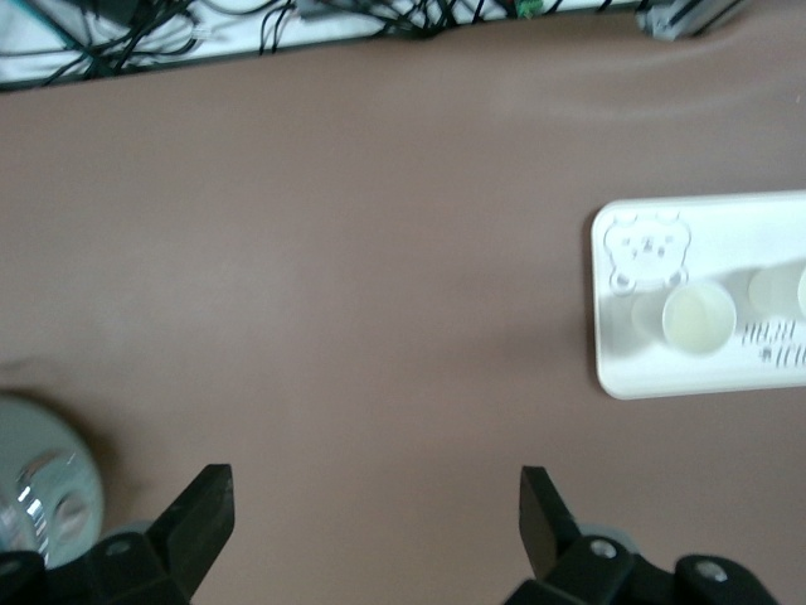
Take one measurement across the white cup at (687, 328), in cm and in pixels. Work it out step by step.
Actual size ≈ 7.2 cm
Edges: (677, 288), (693, 352)
Size in the image = √((693 - 677)² + (352 - 288)²) = 66 px
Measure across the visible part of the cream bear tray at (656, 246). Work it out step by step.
Actual size ≈ 22.4 cm
Edges: (697, 198), (706, 390)
Size in the image = √((706 - 697)² + (390 - 198)²) = 192 px
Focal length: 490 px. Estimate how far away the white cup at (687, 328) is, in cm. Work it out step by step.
Distance from the camera = focal length × actual size / size in the image = 490 × 7.2 / 66 = 53.5 cm
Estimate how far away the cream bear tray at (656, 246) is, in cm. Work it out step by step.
Distance from the camera = focal length × actual size / size in the image = 490 × 22.4 / 192 = 57.2 cm
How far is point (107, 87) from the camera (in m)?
0.532
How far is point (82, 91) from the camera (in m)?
0.531
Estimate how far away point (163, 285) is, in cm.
54.3
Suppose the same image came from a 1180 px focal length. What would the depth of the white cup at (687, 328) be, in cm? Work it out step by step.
Distance from the camera = focal length × actual size / size in the image = 1180 × 7.2 / 66 = 128.7 cm
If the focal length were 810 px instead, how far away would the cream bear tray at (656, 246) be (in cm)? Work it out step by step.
Distance from the camera = focal length × actual size / size in the image = 810 × 22.4 / 192 = 94.5 cm
